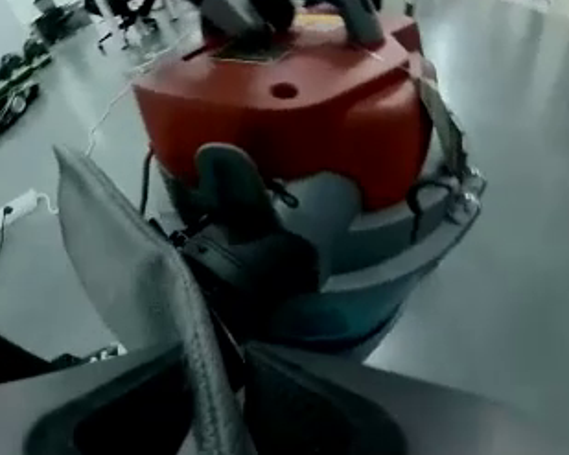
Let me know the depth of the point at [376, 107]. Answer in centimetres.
14.0

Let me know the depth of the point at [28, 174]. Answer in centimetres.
89.4

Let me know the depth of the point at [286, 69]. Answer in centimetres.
14.5

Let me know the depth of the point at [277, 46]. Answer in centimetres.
16.8

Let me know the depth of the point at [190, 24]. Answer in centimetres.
197.9

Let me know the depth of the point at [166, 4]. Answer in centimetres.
218.4

